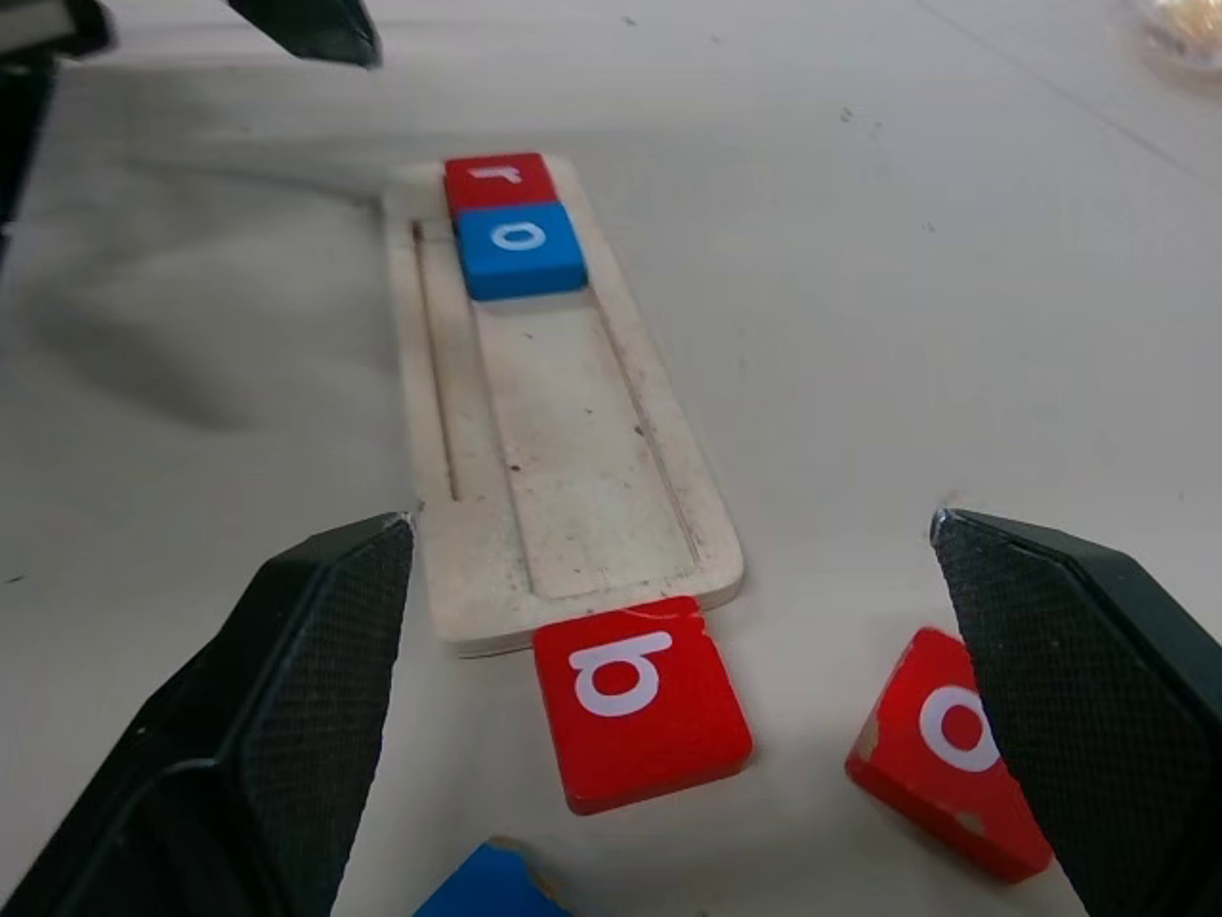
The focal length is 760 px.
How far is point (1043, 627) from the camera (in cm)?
7.8
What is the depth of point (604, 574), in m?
0.139
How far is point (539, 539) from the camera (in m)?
0.143
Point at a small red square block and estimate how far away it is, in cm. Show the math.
Location: (646, 725)
Edges: (622, 612), (664, 793)
Size in pixels = sqrt((664 - 622)^2 + (793 - 612)^2) = 186 px
Actual size: about 3.0 cm
Distance = focal length * actual size / size in pixels = 760 * 3.0 / 186 = 12.3 cm
